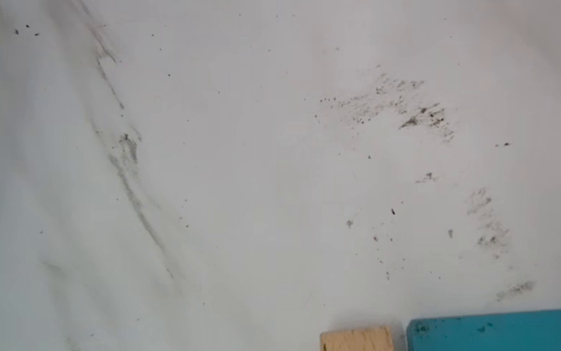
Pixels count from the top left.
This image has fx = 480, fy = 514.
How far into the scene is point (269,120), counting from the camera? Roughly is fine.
The camera sees point (269,120) at a depth of 0.26 m.
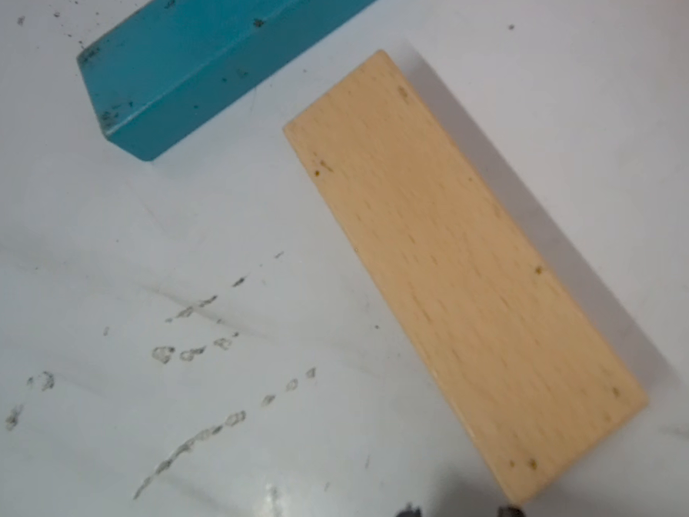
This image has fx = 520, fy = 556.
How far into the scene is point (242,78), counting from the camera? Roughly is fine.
The camera sees point (242,78) at a depth of 0.14 m.
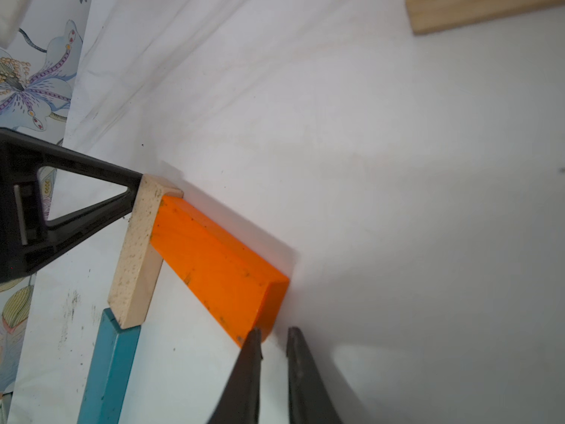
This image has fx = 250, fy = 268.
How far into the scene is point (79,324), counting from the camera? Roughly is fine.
The camera sees point (79,324) at a depth of 0.23 m.
